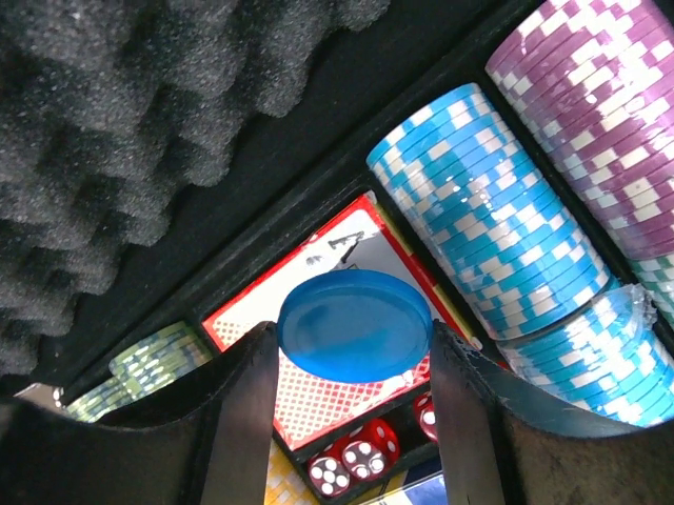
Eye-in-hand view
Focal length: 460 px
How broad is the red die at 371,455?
2.4 centimetres

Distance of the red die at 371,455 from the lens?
17.5 centimetres

